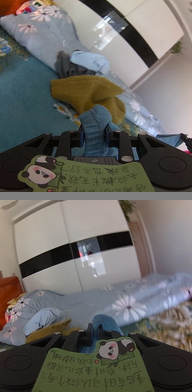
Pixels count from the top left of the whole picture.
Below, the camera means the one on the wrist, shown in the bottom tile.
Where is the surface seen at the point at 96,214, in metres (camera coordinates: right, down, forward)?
(0.007, -1.376, 1.495)

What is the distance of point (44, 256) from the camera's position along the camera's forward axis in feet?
5.413

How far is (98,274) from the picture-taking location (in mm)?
1753

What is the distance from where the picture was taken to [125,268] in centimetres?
173.8

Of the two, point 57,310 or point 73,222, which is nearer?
point 57,310

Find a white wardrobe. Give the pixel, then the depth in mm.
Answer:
(79, 244), 1628 mm

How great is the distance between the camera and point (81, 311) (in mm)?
795

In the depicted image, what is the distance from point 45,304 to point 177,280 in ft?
4.427

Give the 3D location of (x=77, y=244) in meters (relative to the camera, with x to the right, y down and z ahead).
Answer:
(-0.290, -0.834, 1.624)

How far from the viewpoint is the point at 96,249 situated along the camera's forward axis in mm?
1655

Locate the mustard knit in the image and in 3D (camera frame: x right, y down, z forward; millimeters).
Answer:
(47, 330), at (-203, 142, 415)

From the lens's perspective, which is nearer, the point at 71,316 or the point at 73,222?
the point at 71,316

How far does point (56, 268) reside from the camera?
170.3cm

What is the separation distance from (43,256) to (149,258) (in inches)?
115.00

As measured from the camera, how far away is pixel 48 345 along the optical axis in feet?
0.210

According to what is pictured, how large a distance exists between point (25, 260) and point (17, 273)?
284 mm

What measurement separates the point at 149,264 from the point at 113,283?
81.07 inches

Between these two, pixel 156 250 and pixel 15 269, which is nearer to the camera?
pixel 15 269

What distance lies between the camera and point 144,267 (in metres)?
3.118
